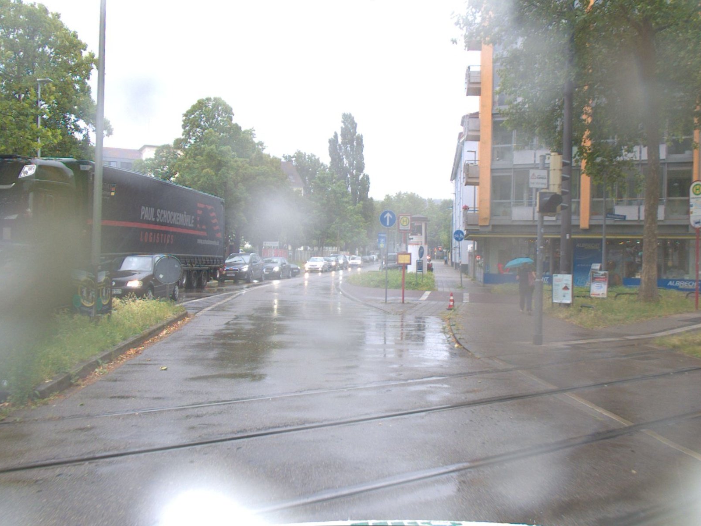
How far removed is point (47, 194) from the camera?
19.0 metres

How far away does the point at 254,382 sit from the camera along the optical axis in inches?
346

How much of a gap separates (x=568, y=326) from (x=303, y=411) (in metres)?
11.8

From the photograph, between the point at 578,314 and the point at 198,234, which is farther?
the point at 198,234

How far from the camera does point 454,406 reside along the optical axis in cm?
769

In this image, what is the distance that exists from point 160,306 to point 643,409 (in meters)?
10.5

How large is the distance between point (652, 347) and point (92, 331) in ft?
32.8

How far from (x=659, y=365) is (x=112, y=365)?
8116 millimetres

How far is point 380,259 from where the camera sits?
2503 cm

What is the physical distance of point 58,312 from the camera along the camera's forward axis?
12.7 m

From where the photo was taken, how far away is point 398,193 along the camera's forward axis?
24.9m

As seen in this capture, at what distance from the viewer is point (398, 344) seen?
2508 cm

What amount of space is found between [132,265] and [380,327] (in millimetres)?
8743

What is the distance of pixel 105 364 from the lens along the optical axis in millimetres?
9468

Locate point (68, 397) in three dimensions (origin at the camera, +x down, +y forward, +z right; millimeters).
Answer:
(1403, 7848, -3090)

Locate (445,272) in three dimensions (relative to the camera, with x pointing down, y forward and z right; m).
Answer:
(0.31, 24.77, 3.34)

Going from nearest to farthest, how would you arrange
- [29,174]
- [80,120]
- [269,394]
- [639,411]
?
[639,411] < [269,394] < [29,174] < [80,120]

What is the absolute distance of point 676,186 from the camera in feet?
125

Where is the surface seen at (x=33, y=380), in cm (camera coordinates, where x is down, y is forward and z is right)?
(116, 747, -330)

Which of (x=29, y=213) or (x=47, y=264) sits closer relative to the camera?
(x=47, y=264)

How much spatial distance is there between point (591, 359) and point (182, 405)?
702 cm

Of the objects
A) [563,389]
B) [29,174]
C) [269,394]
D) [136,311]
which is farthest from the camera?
[29,174]

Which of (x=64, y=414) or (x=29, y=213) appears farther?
(x=29, y=213)
